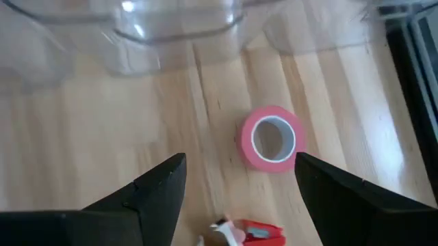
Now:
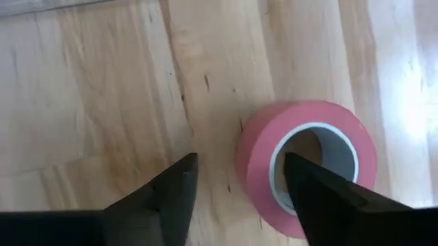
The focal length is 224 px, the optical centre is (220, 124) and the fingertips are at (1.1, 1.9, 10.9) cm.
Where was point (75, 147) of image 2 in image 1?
[153, 134]
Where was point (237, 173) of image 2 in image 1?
[236, 150]
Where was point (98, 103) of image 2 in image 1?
[166, 115]
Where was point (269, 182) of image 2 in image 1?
[252, 145]
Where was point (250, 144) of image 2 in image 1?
[240, 131]
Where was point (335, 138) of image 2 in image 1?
[283, 124]
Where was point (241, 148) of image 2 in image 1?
[236, 137]
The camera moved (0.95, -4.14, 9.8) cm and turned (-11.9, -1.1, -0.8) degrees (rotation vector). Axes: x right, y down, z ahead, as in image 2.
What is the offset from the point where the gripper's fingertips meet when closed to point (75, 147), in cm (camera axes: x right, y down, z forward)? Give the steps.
Match in image 1: (153, 134)
Lens distortion: small
Corrected for the turn = (153, 134) rotated by (11.9, 1.1, 0.8) degrees = (157, 86)
Disparity in x = 157 − 75 = 82 px
Pixels from centre = 157 − 220 = -63 px
Depth = (focal length × move right − pixels from centre × move ahead) ÷ disparity = (224 × 0.95 − (-63) × 9.8) ÷ 82 = (212.8 − (-617.4)) ÷ 82 = 830.2 ÷ 82 = 10.1 cm
Right of the camera = (x − centre x) × depth ÷ focal length = (75 − 220) × 10.1 ÷ 224 = -6.5 cm
Down from the camera = (y − centre y) × depth ÷ focal length = (147 − 124) × 10.1 ÷ 224 = 1.0 cm
Offset = (right, down, depth) − fingertips = (-6.5, 1.0, 10.1) − (1.1, 1.9, 10.9) = (-7.6, -0.9, -0.8) cm
Between the fingers? no
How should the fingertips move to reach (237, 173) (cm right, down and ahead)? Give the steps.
Match in image 1: (236, 150)
Lens distortion: small
Corrected for the turn = (236, 150) rotated by (11.9, 1.1, 0.8) degrees = (240, 104)
Disparity in y = 104 − 173 = -69 px
Pixels from centre = 104 − 124 = -20 px
Depth = (focal length × move down − pixels from centre × move ahead) ÷ disparity = (224 × (-4.14) − (-20) × 9.8) ÷ (-69) = (-927.36 − (-196)) ÷ (-69) = -731.36 ÷ (-69) = 10.6 cm
Right of the camera = (x − centre x) × depth ÷ focal length = (237 − 220) × 10.6 ÷ 224 = 0.8 cm
Down from the camera = (y − centre y) × depth ÷ focal length = (173 − 124) × 10.6 ÷ 224 = 2.3 cm
Offset = (right, down, depth) − fingertips = (0.8, 2.3, 10.6) − (1.1, 1.9, 10.9) = (-0.3, 0.4, -0.3) cm
Between the fingers? yes
